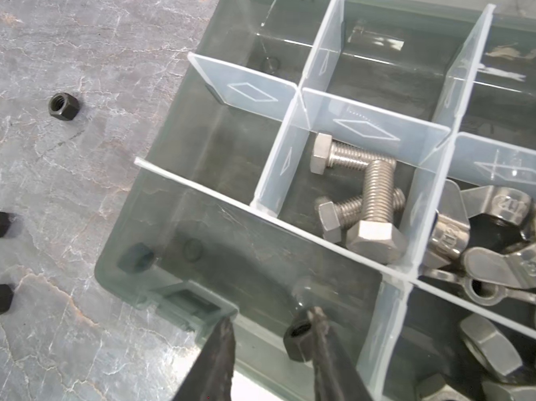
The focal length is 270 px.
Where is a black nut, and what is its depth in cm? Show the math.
Pixel: (62, 105)
Endpoints: (49, 100), (78, 112)
Apparent size = sqrt((78 - 49)**2 + (112 - 100)**2) = 31 px
Physical size ~ 2.7 cm
Depth = focal length * physical size / apparent size = 270 * 2.7 / 31 = 23.5 cm
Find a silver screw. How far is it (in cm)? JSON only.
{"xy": [331, 153], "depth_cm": 16.3}
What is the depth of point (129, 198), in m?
0.155
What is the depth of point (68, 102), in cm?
23.8
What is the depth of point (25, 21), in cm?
29.7
